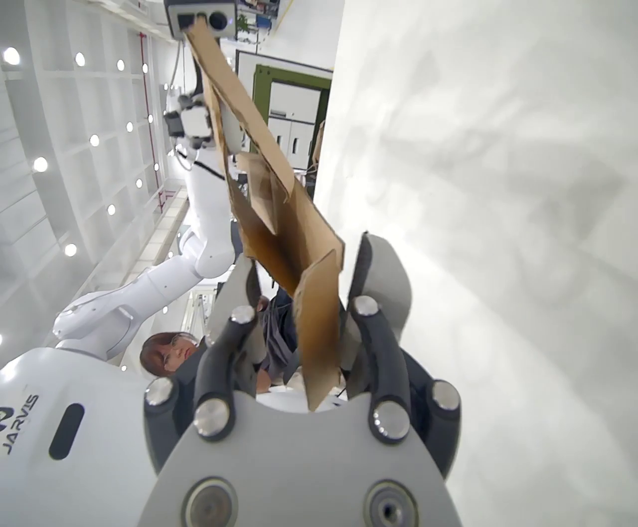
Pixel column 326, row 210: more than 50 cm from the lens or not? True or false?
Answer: true
